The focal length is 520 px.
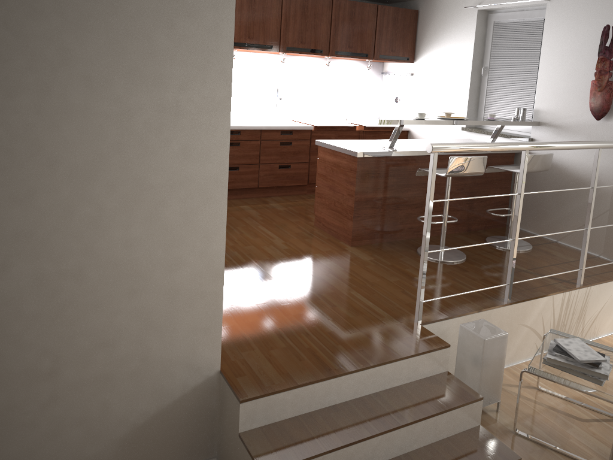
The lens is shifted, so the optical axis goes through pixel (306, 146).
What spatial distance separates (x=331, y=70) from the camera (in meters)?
6.65

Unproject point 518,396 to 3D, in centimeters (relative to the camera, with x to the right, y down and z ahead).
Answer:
(112, 133, 279)

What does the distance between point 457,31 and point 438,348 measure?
399cm

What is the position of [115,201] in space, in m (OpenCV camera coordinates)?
(-0.76, 0.22, 2.10)

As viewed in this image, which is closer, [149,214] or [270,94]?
[149,214]

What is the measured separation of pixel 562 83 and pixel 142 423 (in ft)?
14.0

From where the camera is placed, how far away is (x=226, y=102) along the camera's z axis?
2.26 m

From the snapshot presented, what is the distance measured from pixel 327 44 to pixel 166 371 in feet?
13.8

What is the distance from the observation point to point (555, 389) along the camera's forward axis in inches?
128

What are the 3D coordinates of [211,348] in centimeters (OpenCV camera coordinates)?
(-44, 93, 240)

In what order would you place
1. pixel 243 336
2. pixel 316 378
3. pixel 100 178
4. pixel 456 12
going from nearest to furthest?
pixel 100 178 → pixel 316 378 → pixel 243 336 → pixel 456 12

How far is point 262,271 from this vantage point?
145 inches

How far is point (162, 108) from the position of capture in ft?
6.99

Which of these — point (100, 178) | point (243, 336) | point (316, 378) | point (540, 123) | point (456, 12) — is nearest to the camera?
point (100, 178)

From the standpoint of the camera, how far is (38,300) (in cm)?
201

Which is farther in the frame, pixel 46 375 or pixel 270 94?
pixel 270 94

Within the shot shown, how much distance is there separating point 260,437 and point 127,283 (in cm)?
87

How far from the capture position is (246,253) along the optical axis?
3996 mm

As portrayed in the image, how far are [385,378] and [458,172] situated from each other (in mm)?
1806

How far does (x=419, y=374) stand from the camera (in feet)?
8.95

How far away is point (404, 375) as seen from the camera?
2.68m

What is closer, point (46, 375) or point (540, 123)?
point (46, 375)

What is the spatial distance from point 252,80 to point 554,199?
3.45 meters
